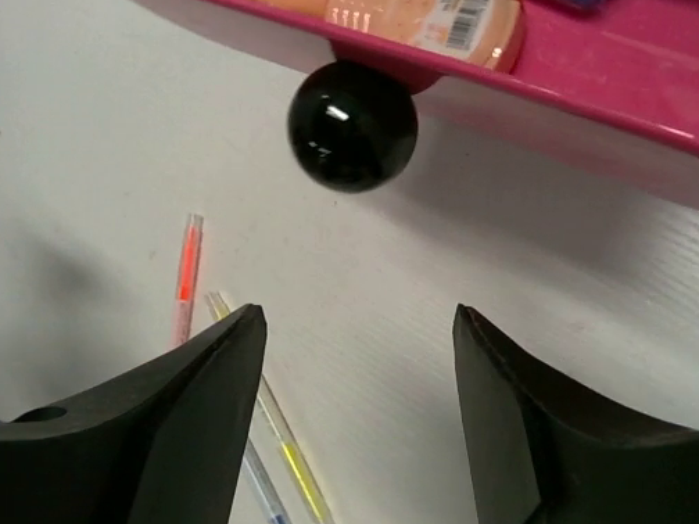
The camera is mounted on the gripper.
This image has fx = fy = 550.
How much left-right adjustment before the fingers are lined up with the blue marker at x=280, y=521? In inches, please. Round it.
2 inches left.
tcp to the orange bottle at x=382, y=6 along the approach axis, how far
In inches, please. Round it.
2 inches.
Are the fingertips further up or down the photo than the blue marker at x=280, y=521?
Up.
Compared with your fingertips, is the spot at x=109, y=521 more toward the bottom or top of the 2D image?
Bottom.
